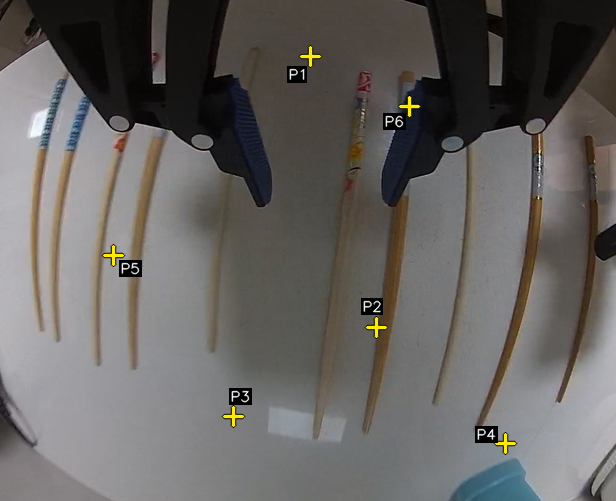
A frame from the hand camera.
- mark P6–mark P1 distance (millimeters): 96
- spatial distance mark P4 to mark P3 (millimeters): 229
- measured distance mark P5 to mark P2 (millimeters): 172
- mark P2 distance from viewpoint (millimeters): 158
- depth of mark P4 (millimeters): 167
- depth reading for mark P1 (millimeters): 140
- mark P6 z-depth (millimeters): 77
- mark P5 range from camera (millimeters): 160
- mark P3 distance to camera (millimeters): 170
